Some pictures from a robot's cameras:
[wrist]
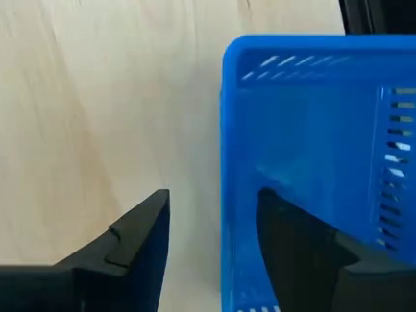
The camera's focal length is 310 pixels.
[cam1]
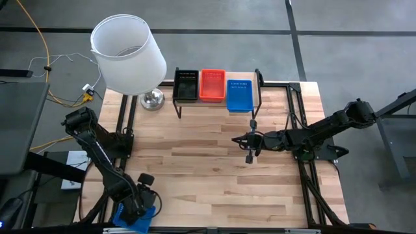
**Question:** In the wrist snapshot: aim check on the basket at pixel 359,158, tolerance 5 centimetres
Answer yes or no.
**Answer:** no

